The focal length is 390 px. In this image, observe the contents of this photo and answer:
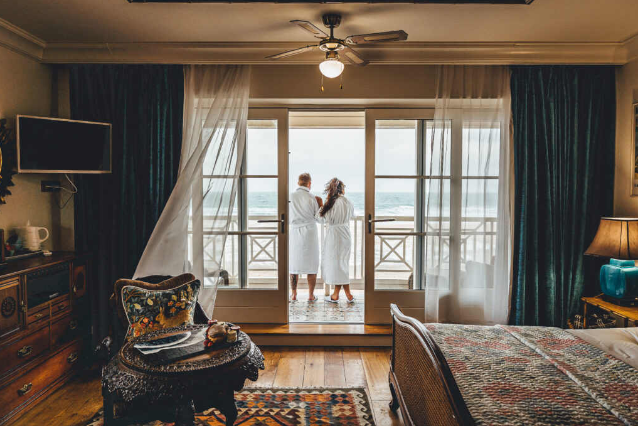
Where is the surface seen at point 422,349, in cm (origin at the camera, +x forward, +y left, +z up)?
(172, -45, -60)

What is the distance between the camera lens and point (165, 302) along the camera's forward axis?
92.0 inches

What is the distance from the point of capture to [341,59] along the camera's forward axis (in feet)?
10.7

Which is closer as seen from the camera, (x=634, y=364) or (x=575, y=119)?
(x=634, y=364)

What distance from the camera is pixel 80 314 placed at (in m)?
2.98

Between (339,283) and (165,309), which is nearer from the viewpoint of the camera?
(165,309)

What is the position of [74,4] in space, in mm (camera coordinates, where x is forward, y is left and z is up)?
(2479, 1539, 1314)

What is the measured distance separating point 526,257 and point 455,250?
0.57 m

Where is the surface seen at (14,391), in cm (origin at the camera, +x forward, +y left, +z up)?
(232, 179, -105)

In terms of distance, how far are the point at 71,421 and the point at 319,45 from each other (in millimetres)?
2711

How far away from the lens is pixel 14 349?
7.63ft

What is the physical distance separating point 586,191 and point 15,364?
424cm

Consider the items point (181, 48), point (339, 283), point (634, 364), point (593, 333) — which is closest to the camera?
point (634, 364)

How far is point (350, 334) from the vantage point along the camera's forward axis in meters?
3.41

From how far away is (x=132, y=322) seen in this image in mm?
2273

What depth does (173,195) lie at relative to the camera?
3214 mm

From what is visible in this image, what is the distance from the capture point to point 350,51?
2.55 metres

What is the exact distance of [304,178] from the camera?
4.47 m

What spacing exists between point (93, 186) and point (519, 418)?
11.0 ft

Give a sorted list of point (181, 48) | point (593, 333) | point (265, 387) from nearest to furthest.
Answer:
point (593, 333), point (265, 387), point (181, 48)

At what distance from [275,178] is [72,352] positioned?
2.05 metres

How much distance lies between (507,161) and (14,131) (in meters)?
3.84

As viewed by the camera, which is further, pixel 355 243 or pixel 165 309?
pixel 355 243
